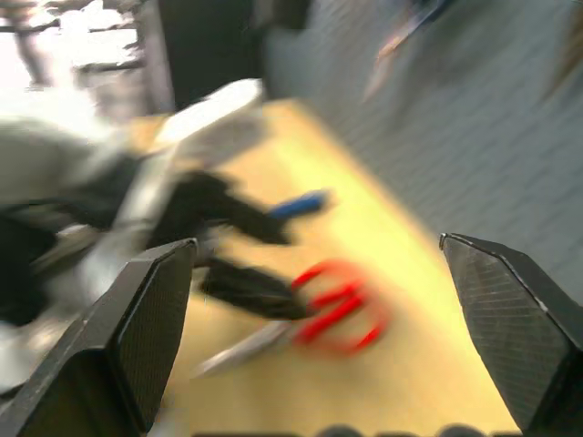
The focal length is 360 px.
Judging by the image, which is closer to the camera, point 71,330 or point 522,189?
point 71,330

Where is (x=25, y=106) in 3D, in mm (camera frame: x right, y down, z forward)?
(-127, -55, 171)

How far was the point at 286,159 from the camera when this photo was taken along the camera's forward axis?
1.701 feet

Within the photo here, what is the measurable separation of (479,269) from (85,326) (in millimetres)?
85

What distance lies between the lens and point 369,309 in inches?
12.84

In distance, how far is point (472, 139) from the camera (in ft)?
0.994

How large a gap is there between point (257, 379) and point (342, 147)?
33.7 centimetres

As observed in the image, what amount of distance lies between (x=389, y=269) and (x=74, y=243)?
0.280 metres

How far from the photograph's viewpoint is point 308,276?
0.350 m

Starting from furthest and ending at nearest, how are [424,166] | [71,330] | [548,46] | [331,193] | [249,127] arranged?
[331,193] > [424,166] > [548,46] > [249,127] > [71,330]

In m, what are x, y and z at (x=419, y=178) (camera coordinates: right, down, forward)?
(0.139, -0.042, 0.373)

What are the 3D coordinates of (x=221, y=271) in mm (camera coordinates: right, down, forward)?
(-43, 35, 233)

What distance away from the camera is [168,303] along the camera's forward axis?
8.2cm

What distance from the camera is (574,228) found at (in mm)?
246

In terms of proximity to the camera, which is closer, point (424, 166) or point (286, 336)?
point (286, 336)

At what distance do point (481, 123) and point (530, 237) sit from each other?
3.90 inches

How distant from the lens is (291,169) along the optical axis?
500 millimetres

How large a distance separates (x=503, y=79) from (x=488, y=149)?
5.4 cm

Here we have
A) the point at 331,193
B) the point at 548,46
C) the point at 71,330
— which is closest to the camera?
the point at 71,330

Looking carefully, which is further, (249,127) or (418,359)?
(418,359)

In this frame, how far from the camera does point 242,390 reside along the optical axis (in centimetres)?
26.5

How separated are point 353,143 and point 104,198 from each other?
0.354 meters

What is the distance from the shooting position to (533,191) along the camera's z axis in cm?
26.6
